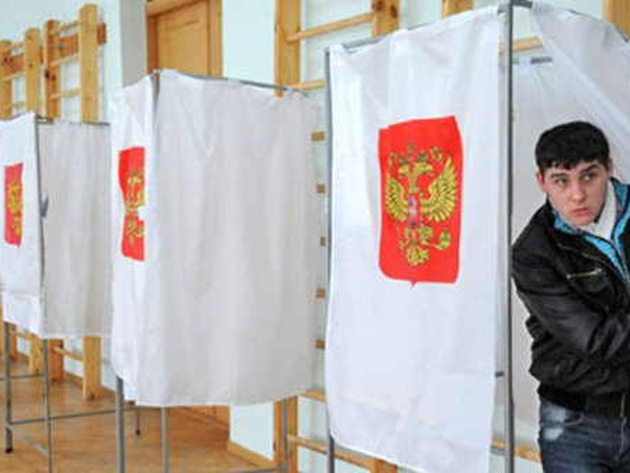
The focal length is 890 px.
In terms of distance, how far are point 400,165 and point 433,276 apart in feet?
0.86

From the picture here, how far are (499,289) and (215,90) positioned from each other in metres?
1.11

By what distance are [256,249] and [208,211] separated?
0.64 feet

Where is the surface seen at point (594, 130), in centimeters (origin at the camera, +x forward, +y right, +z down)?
(170, 52, -20)

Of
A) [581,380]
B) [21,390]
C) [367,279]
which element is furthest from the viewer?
[21,390]

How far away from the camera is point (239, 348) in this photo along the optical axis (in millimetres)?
2689

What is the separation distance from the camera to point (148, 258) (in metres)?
2.56

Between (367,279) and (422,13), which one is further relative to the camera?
(422,13)

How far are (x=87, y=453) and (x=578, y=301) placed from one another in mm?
2912

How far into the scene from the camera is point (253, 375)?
2714 millimetres

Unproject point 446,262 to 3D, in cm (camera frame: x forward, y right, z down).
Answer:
(186, 27, 5)

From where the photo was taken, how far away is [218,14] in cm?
437

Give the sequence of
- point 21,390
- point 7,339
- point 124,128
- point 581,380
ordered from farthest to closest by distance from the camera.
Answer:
point 21,390 → point 7,339 → point 124,128 → point 581,380

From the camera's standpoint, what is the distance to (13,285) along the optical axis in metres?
3.71

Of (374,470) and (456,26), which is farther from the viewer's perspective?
(374,470)

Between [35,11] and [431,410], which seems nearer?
[431,410]

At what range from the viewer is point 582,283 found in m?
1.67

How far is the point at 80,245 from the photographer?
3683mm

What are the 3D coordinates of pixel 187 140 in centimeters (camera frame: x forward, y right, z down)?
(260, -37, -28)

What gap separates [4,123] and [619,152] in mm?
2751

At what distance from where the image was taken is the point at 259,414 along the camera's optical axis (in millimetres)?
3797

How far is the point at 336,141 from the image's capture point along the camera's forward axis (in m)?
2.19

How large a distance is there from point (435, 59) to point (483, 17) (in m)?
0.15
